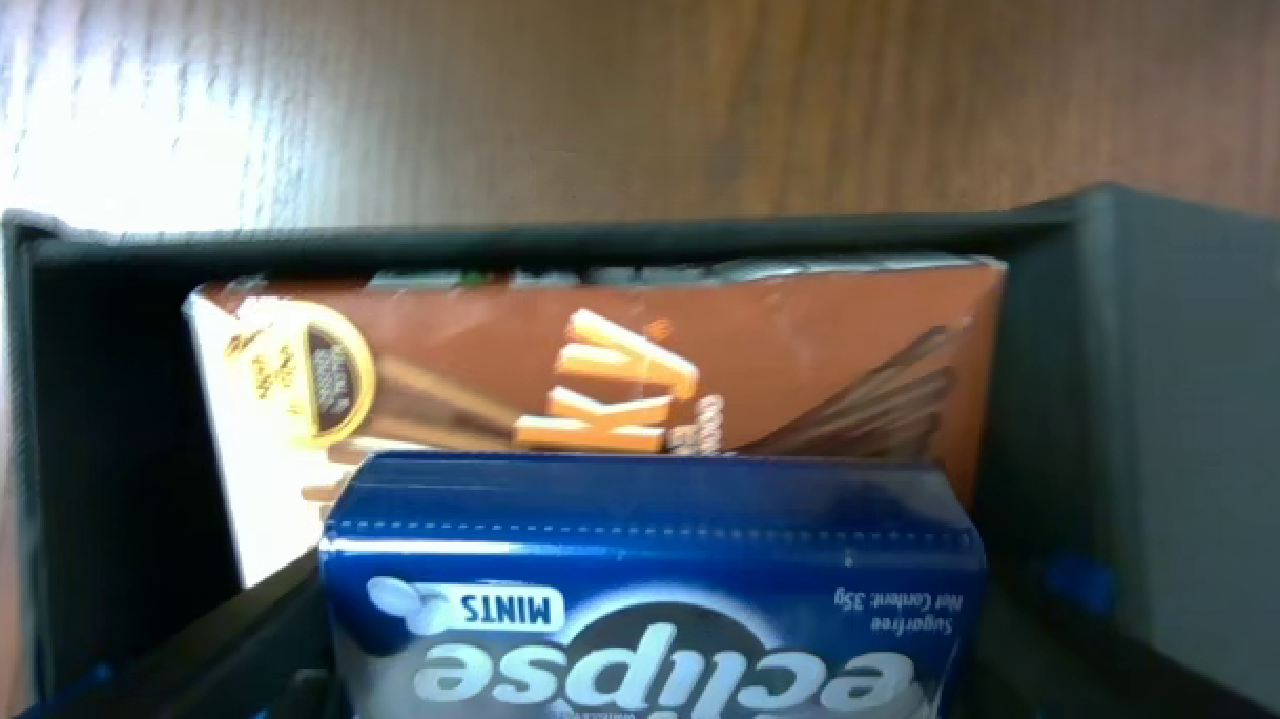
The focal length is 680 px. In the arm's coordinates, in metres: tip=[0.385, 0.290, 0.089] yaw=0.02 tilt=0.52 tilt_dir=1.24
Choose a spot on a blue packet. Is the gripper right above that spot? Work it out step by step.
Blue packet: at (562, 585)
Going straight down, the gripper lands at: (635, 587)
Gap right in the picture ≈ -0.012 m
Gap up in the picture ≈ 0.006 m
Picture right, in the arm's axes = (cos(yaw), sin(yaw)) = (cos(0.02), sin(0.02)) = (1.000, 0.020)
Picture up, in the arm's axes = (-sin(yaw), cos(yaw)) = (-0.020, 1.000)
Move = gap right × picture right + gap up × picture up = -0.012 × (1.000, 0.020) + 0.006 × (-0.020, 1.000) = (-0.012, 0.006) m
Goal = tip + move = (0.385, 0.290) + (-0.012, 0.006) = (0.373, 0.296) m
Length of the move = √((-0.012)² + 0.006²) = 0.013 m
Lined up (within 0.02 m)? 0.013 < 0.02, so yes
